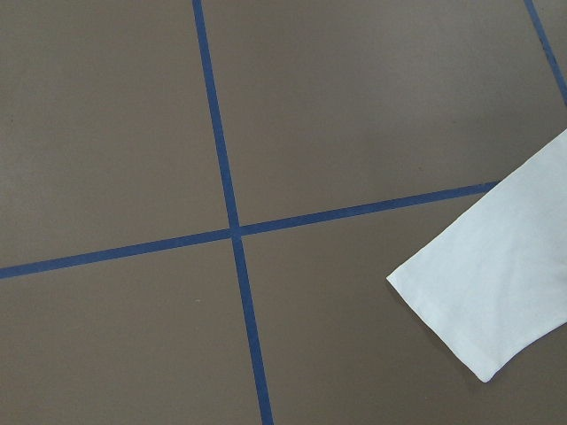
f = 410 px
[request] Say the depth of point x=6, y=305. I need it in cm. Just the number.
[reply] 38.0
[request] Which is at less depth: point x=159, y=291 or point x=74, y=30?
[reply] point x=159, y=291
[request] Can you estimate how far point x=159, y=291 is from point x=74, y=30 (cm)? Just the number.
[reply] 30.6
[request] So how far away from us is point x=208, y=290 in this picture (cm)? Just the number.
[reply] 39.5
